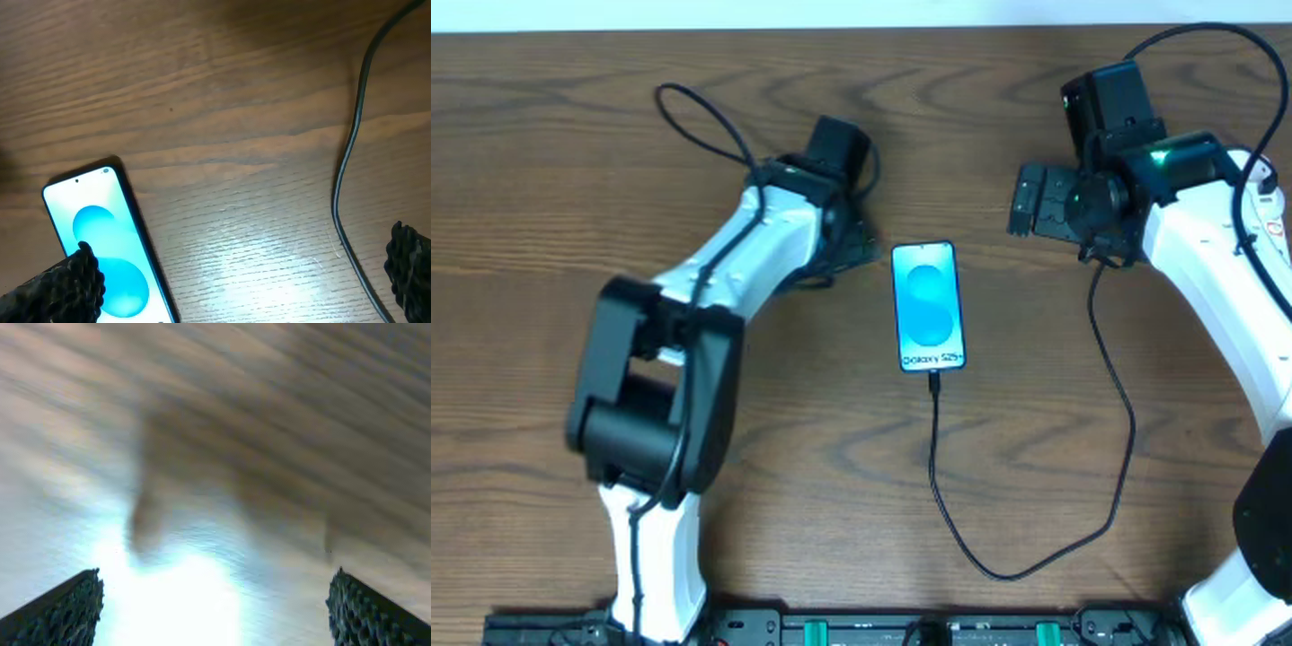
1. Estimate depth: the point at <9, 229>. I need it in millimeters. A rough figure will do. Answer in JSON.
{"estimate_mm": 274}
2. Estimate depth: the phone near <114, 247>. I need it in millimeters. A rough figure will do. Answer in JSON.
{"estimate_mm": 246}
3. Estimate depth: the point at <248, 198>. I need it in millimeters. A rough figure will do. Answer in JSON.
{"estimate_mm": 229}
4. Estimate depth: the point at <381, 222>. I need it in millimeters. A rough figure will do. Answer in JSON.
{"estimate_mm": 213}
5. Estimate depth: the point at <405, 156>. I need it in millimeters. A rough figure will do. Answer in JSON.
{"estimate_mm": 204}
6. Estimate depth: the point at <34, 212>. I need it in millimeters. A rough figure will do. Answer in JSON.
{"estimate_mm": 267}
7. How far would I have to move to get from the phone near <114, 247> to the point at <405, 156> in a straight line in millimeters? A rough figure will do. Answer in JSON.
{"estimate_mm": 238}
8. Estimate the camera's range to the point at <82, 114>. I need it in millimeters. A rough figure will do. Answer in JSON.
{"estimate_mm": 246}
